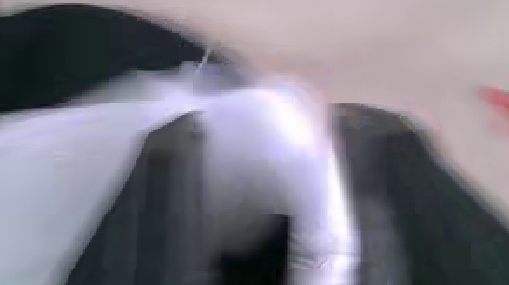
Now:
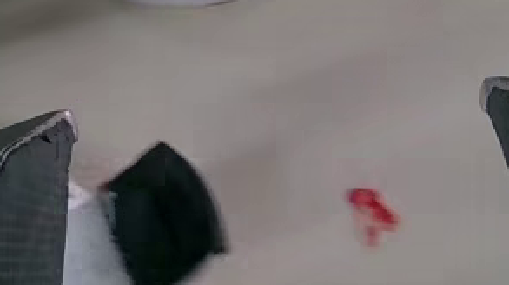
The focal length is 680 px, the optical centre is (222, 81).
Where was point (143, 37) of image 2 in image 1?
out of view
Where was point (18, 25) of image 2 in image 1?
out of view
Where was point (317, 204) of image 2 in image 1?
[459, 99]
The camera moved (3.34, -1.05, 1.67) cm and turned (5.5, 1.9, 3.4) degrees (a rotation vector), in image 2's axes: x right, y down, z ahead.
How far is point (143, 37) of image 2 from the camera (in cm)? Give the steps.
In image 1: out of view, so can't triangulate
Depth by eye ≈ 18.3 cm
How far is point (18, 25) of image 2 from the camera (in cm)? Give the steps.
In image 1: out of view, so can't triangulate
Depth by eye ≈ 18.8 cm
